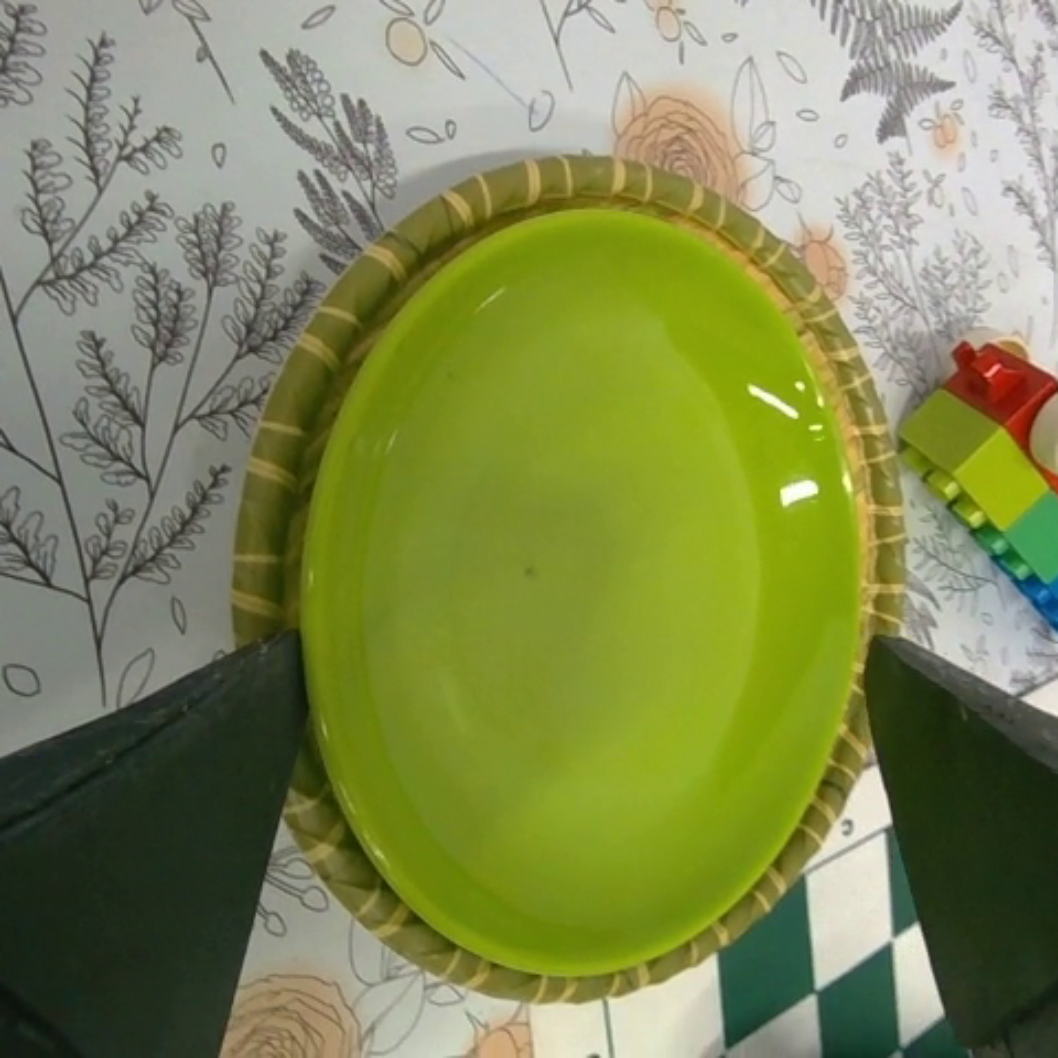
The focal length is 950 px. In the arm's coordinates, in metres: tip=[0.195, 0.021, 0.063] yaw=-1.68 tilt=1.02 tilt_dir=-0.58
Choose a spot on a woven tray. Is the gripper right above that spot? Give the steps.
Woven tray: pixel (543, 186)
Going straight down, the gripper lands at: (451, 633)
Gap right in the image ~ 0.015 m
Gap up in the image ~ 0.087 m
Image right, in the arm's axes = (cos(yaw), sin(yaw)) = (cos(-1.68), sin(-1.68)) = (-0.109, -0.994)
Image up, in the arm's axes = (-sin(yaw), cos(yaw)) = (0.994, -0.109)
Move = gap right * image right + gap up * image up = 0.015 * (-0.109, -0.994) + 0.087 * (0.994, -0.109) = (0.085, -0.024) m
Goal = tip + move = (0.195, 0.021) + (0.085, -0.024) = (0.280, -0.003) m
Distance to move = sqrt(0.085**2 + (-0.024)**2) = 0.088 m
Lined up (within 0.02 m)? 0.088 >= 0.02, so no
